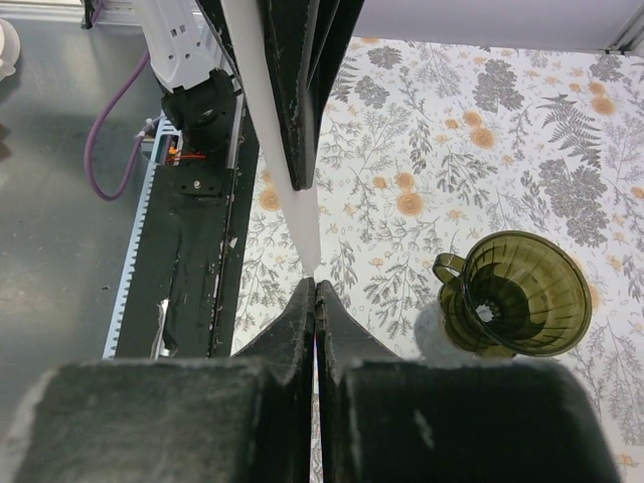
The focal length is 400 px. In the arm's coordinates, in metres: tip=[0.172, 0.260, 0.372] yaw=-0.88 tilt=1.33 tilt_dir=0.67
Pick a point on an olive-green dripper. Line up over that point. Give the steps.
Olive-green dripper: pixel (517, 296)
Where the gripper would land: (298, 386)
Offset right in the picture ≈ 0.202 m
Offset up in the picture ≈ 0.061 m
Picture right, in the arm's axes = (cos(yaw), sin(yaw)) = (cos(-0.88), sin(-0.88)) = (0.637, -0.771)
Picture up, in the arm's axes = (-sin(yaw), cos(yaw)) = (0.771, 0.637)
Move = offset right × picture right + offset up × picture up = 0.202 × (0.637, -0.771) + 0.061 × (0.771, 0.637) = (0.176, -0.117) m
New position = tip + move = (0.172, 0.260) + (0.176, -0.117) = (0.348, 0.143) m
Distance to move = √(0.176² + (-0.117)²) = 0.211 m
Lined up before moving (within 0.02 m)? 0.211 ≥ 0.02, so no
